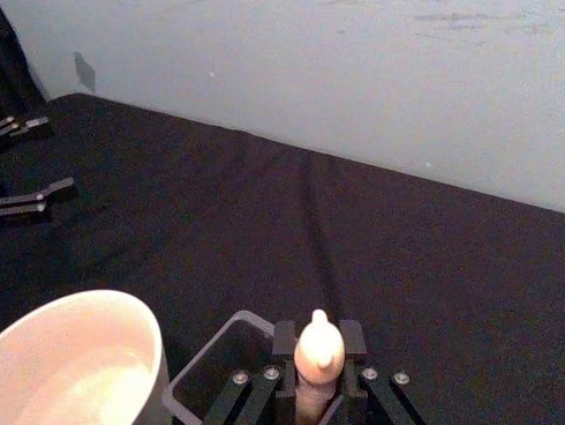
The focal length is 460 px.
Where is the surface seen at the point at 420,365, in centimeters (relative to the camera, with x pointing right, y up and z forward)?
(9.2, -10.1, 30.3)

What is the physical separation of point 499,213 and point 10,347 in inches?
15.20

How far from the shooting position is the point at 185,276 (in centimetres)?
41.0

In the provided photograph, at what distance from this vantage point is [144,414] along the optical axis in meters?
0.248

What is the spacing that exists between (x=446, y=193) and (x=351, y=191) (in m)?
0.091

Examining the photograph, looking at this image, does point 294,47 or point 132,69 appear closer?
point 294,47

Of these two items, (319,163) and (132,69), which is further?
(132,69)

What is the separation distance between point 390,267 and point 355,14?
22.1 cm

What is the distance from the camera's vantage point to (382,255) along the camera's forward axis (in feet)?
1.247

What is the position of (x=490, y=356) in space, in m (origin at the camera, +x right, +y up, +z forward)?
(0.136, -0.094, 0.296)

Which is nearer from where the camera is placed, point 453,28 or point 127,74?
point 453,28

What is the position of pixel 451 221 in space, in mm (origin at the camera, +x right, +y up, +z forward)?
(148, -7, 394)

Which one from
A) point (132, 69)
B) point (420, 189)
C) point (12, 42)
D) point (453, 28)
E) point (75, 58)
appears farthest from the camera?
point (12, 42)

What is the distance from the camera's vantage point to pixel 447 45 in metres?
0.356

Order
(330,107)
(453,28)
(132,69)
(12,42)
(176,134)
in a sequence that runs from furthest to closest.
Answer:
(12,42)
(132,69)
(176,134)
(330,107)
(453,28)

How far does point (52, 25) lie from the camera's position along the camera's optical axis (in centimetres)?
74.2

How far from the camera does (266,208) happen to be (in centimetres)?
46.0

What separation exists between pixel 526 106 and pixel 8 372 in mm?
416

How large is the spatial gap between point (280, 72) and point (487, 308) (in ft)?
1.034

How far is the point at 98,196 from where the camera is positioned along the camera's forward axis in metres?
0.544

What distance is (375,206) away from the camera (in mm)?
428

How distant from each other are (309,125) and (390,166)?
0.343ft

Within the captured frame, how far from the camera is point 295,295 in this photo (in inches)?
14.45
